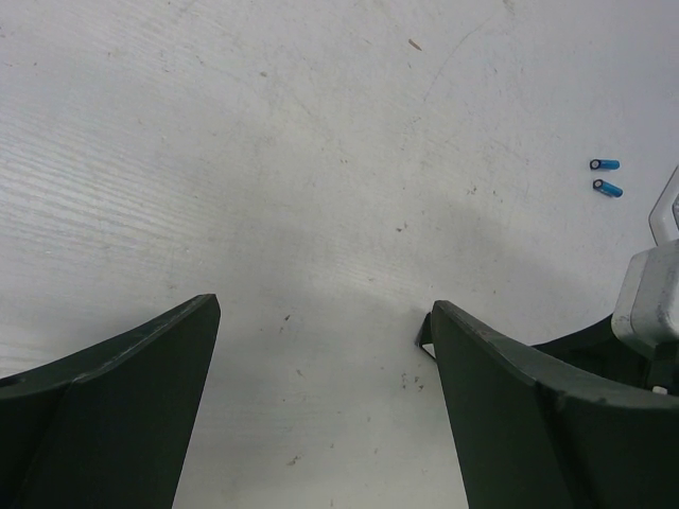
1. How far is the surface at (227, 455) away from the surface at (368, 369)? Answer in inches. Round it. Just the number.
4
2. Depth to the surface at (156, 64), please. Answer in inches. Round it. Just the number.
8
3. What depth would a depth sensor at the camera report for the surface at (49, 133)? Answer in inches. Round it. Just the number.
7
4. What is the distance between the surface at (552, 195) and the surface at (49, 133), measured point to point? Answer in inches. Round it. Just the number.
15
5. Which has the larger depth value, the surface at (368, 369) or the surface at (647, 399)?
surface at (368, 369)
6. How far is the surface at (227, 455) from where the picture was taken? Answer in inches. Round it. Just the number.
8
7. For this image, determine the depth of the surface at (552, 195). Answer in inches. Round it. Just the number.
15
